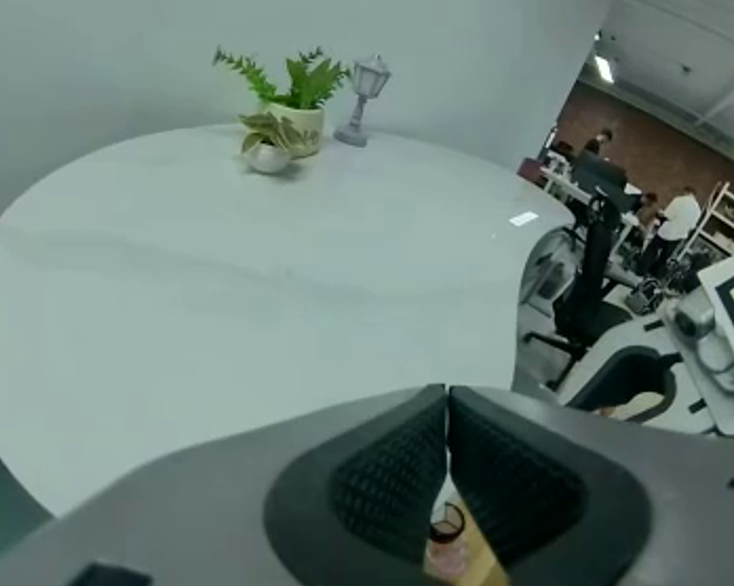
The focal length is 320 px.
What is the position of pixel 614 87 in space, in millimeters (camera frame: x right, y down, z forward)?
(3830, -3204, 3357)

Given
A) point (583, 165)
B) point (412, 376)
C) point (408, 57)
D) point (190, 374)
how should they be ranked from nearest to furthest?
point (190, 374), point (412, 376), point (408, 57), point (583, 165)

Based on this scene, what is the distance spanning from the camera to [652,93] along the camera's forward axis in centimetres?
296.0

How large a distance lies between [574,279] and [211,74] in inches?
75.83

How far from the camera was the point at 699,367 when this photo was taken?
0.135 meters

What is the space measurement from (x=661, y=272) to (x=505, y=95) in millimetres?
4024

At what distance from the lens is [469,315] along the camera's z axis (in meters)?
0.321

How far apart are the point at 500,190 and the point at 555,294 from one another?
200.3cm

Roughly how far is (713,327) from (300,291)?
309 mm

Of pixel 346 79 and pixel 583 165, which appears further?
pixel 583 165

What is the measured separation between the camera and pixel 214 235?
0.307 meters

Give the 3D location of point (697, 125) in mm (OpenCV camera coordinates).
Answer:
(4947, -2410, 2750)

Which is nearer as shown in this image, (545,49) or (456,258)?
(456,258)

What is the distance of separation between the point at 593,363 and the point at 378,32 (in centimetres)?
77.7

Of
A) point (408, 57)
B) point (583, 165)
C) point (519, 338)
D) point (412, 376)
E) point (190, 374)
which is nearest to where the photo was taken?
point (190, 374)

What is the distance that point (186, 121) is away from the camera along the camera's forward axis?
0.499 meters

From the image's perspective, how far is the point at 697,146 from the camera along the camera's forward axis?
2887 mm

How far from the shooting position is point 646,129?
124.39 inches

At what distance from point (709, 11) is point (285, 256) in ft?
11.806

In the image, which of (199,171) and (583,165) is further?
(583,165)

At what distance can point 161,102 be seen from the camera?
0.450m

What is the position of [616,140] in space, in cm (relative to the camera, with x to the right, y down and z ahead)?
(366.4, -220.8, 341.8)

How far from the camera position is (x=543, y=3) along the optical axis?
31.66 inches
